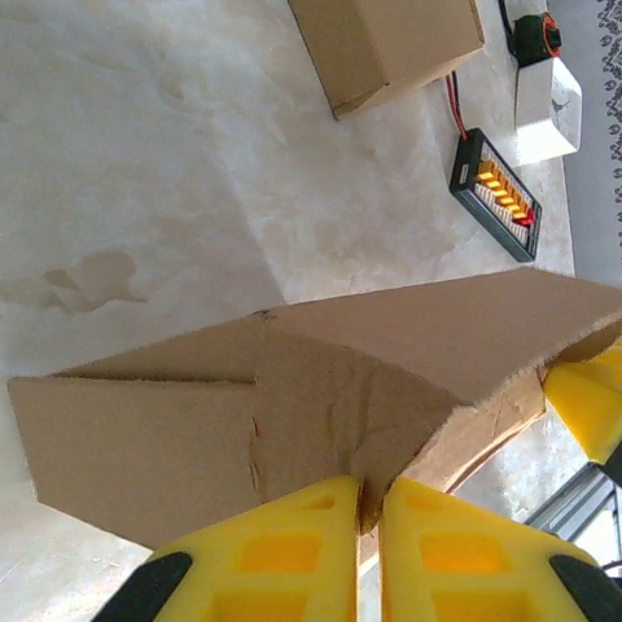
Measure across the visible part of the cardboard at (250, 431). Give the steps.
Physical size ≈ 20.5 cm
Endpoints: (30, 467), (540, 385)
Size in the image = √((540 − 30)² + (467 − 385)²) = 517 px
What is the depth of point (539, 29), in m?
0.55
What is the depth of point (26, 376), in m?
0.21
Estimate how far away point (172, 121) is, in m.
0.27
